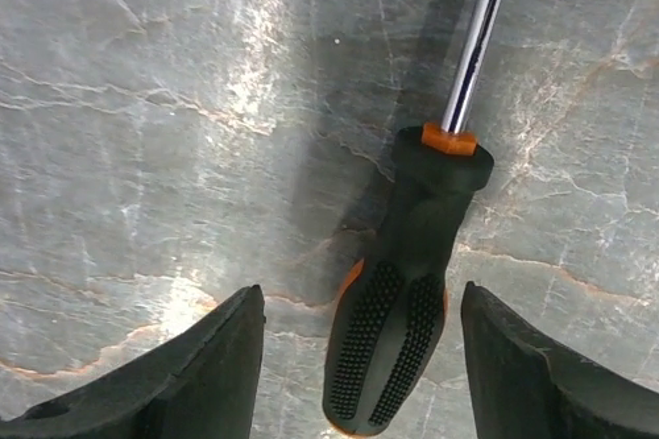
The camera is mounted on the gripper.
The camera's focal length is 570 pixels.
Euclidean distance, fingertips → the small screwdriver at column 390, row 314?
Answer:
Estimated at 0.8 centimetres.
